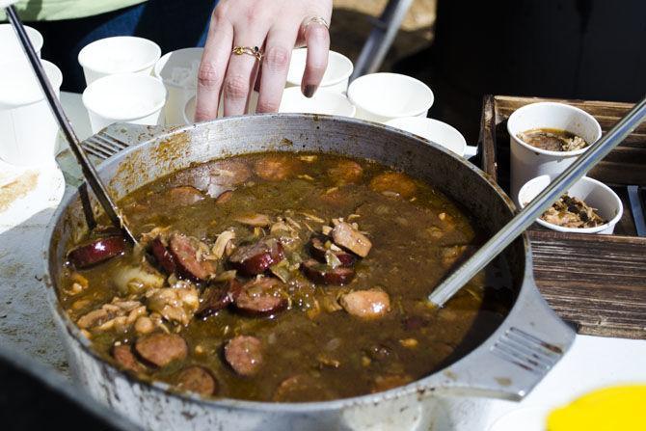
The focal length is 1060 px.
Prompt: Which one's nearer, the small white bowl at (583, 194) or the sliced sausage at (97, 251)?
Response: The sliced sausage is closer to the camera.

Prompt: Am I right that the white styrofoam cup at (540, 157) is closer to the camera than the metal ladle at (67, 127), or not?
Response: No

Prompt: Find the real distance, not the image one, between the small white bowl at (583, 194) and the metal ladle at (67, 127). No need to be exact.
Response: Somewhere around 497 millimetres.

